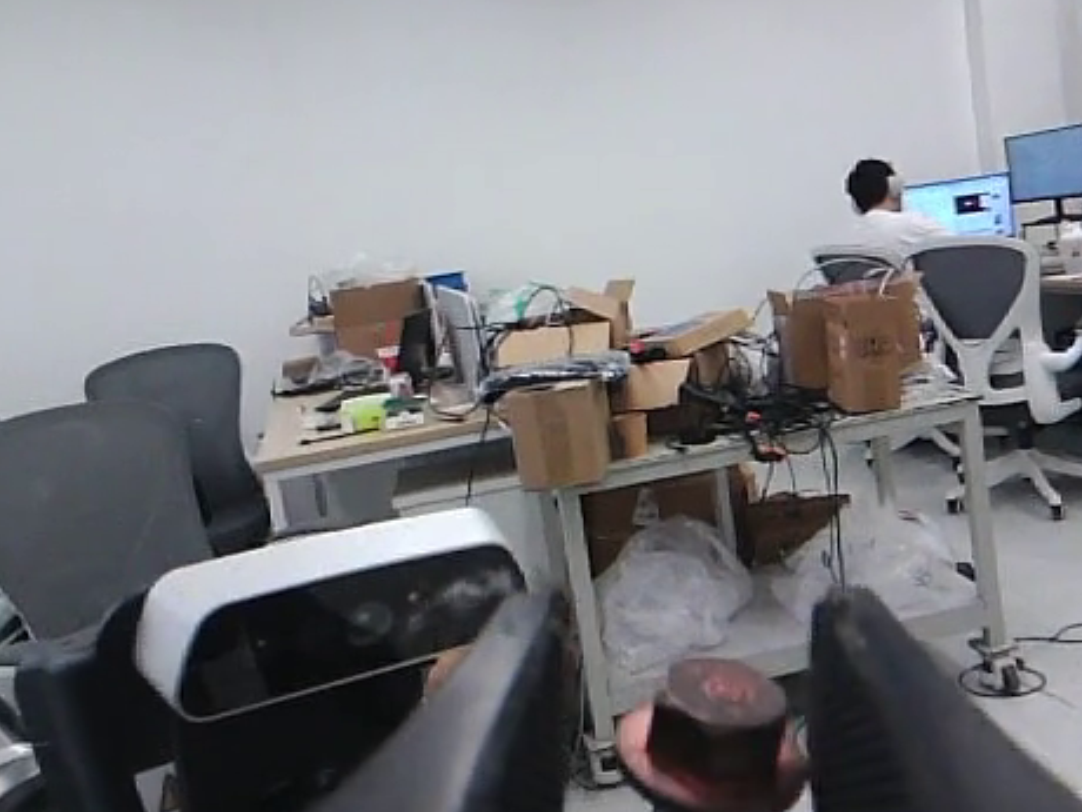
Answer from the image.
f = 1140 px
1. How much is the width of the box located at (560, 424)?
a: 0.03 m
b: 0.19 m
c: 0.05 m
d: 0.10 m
b
